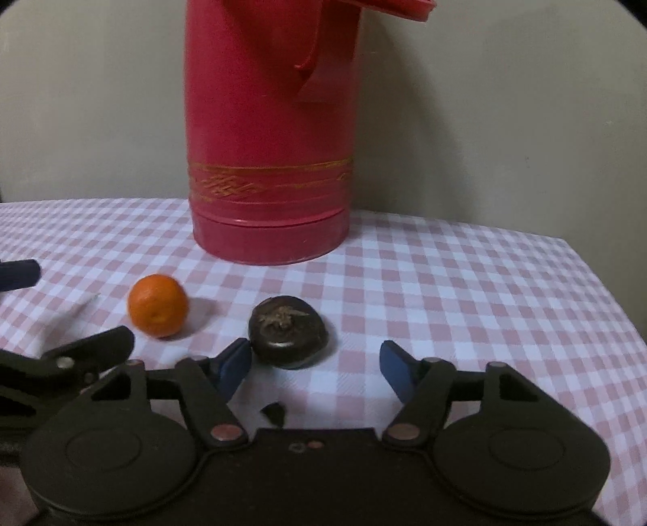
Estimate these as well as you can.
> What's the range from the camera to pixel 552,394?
13.9 centimeters
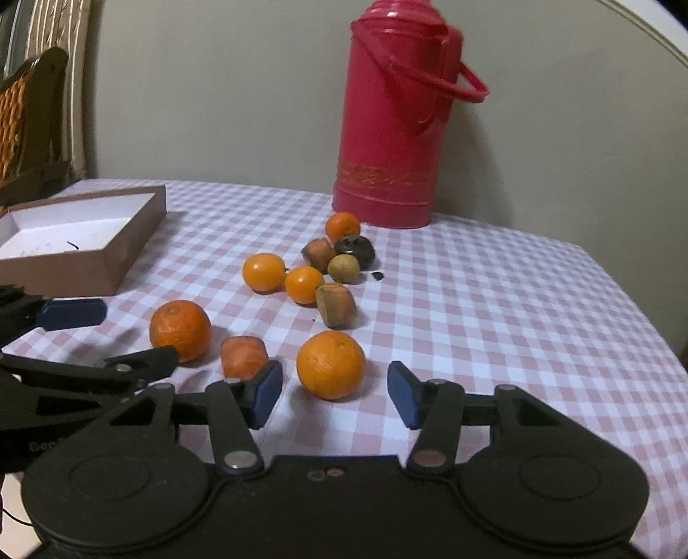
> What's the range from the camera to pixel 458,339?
23.6 centimeters
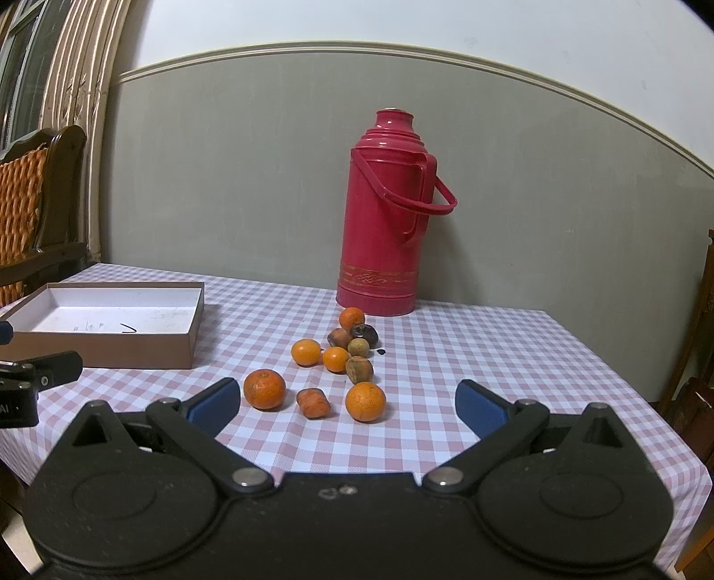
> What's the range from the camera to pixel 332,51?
58.2 centimeters
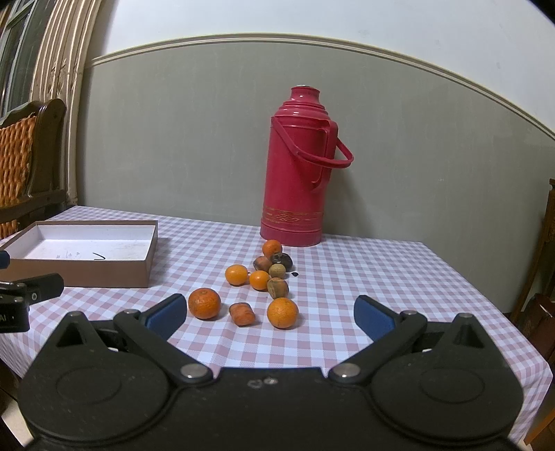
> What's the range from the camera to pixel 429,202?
66.9 centimeters
